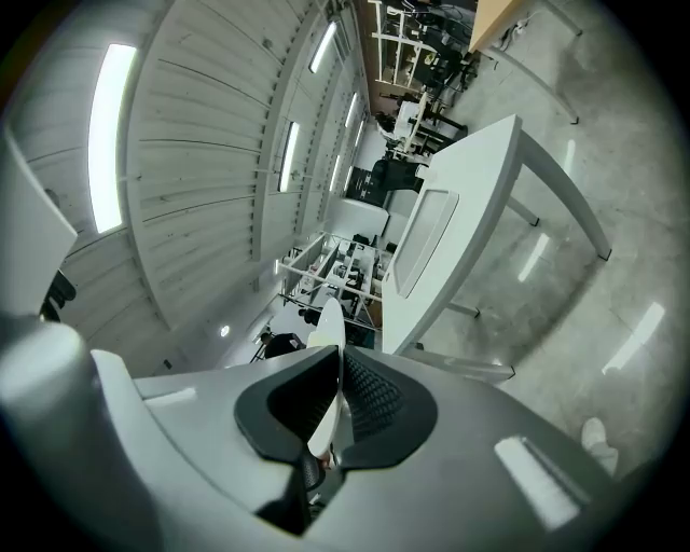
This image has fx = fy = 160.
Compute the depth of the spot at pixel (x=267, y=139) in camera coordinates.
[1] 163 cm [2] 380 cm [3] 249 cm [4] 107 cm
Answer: 1
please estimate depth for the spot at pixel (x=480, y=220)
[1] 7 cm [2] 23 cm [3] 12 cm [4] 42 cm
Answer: 2
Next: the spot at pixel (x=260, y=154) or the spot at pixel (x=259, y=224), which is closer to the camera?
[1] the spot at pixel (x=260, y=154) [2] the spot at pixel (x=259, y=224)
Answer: 1
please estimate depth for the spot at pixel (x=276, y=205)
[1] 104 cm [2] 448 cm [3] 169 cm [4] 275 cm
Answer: 4
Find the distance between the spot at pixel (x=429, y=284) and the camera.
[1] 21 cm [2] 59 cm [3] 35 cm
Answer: 3
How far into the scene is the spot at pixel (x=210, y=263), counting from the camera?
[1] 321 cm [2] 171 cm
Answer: 2
